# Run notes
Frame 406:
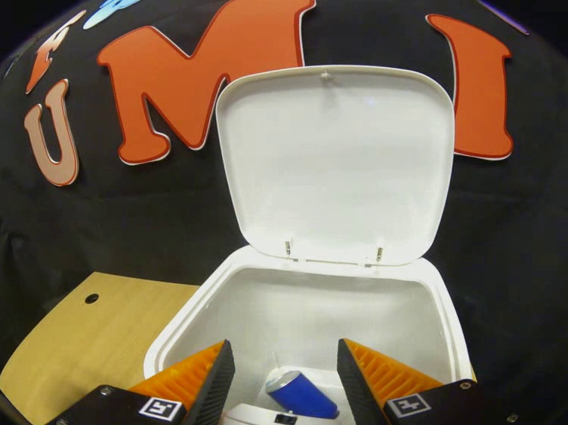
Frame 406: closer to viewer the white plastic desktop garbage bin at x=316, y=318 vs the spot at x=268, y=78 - The spot at x=268, y=78
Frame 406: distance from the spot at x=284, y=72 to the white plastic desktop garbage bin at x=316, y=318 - 27.4 cm
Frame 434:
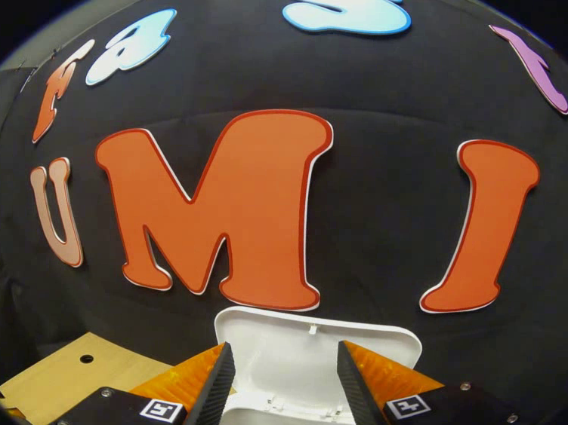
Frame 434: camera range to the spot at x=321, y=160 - 26.4 cm
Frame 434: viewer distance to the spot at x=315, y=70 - 24.3 cm
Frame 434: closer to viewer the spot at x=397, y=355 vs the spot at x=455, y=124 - The spot at x=397, y=355
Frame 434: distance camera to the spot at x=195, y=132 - 27.5 cm
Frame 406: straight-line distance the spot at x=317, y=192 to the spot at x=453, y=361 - 17.9 cm
